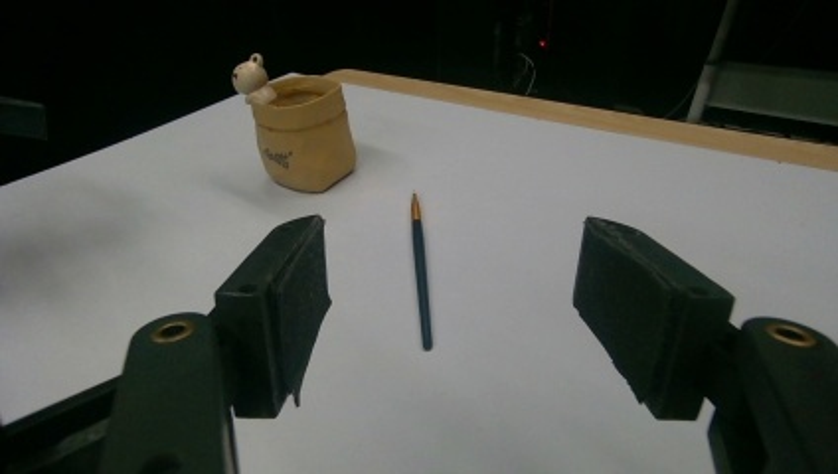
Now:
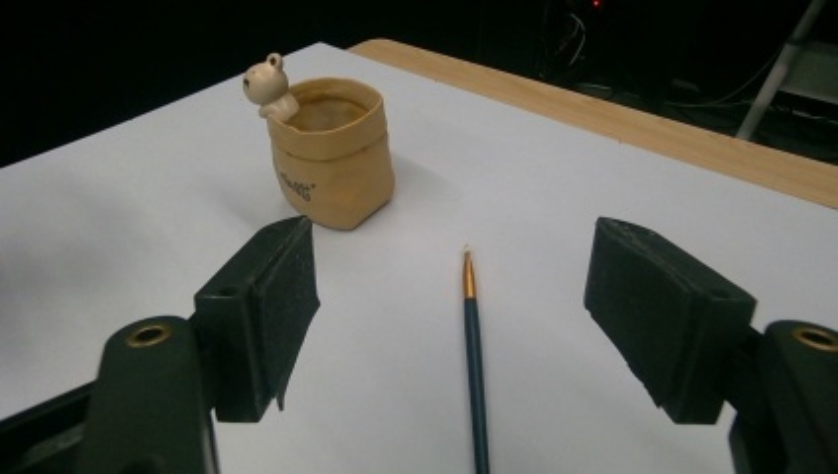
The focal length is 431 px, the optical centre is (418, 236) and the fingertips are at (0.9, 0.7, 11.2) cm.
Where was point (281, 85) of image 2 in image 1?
[262, 77]
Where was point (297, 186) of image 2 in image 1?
[277, 157]
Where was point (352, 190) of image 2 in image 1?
[321, 156]
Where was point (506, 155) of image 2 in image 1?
[448, 135]
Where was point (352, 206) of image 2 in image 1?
[322, 169]
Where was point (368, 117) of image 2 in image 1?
[330, 95]
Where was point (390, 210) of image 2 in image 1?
[354, 178]
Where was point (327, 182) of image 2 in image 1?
[300, 149]
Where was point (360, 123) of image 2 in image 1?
[324, 99]
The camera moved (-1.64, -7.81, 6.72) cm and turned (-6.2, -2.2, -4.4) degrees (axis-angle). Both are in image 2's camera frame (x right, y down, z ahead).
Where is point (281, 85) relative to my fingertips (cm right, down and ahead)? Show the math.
Match in image 1: (262, 77)
Lens distortion: small
Corrected for the turn = (262, 77) rotated by (6.2, 2.2, 4.4) degrees = (288, 13)
Disparity in y = 13 - 85 = -72 px
Pixels from centre = 13 - 236 = -223 px
Depth = (focal length * move down - pixels from centre * move ahead) / disparity = (431 * (-7.81) - (-223) * 6.72) / (-72) = (-3366.11 - (-1498.56)) / (-72) = -1867.55 / (-72) = 25.9 cm
Right of the camera = (x - centre x) * depth / focal length = (281 - 418) * 25.9 / 431 = -8.2 cm
Down from the camera = (y - centre y) * depth / focal length = (85 - 236) * 25.9 / 431 = -9.1 cm
From the fingertips = (right, down, depth) - fingertips = (-8.2, -9.1, 25.9) - (0.9, 0.7, 11.2) = (-9.1, -9.8, 14.7) cm
Between the fingers? no
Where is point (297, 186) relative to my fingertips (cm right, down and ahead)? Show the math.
Match in image 1: (277, 157)
Lens distortion: small
Corrected for the turn = (277, 157) rotated by (6.2, 2.2, 4.4) degrees = (300, 99)
Disparity in y = 99 - 186 = -87 px
Pixels from centre = 99 - 236 = -137 px
Depth = (focal length * move down - pixels from centre * move ahead) / disparity = (431 * (-7.81) - (-137) * 6.72) / (-87) = (-3366.11 - (-920.64)) / (-87) = -2445.47 / (-87) = 28.1 cm
Right of the camera = (x - centre x) * depth / focal length = (297 - 418) * 28.1 / 431 = -7.9 cm
Down from the camera = (y - centre y) * depth / focal length = (186 - 236) * 28.1 / 431 = -3.3 cm
From the fingertips = (right, down, depth) - fingertips = (-7.9, -3.3, 28.1) - (0.9, 0.7, 11.2) = (-8.8, -4.0, 16.9) cm
Between the fingers? no
